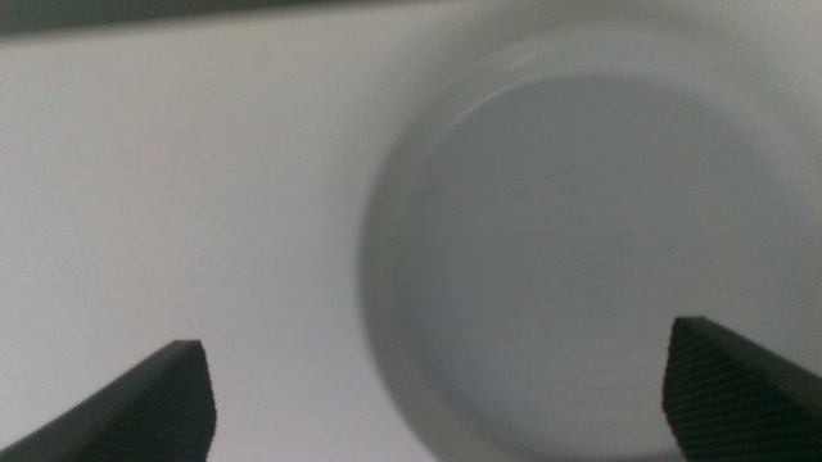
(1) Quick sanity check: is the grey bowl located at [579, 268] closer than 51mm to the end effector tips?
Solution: no
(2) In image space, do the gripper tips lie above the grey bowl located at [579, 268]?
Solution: no
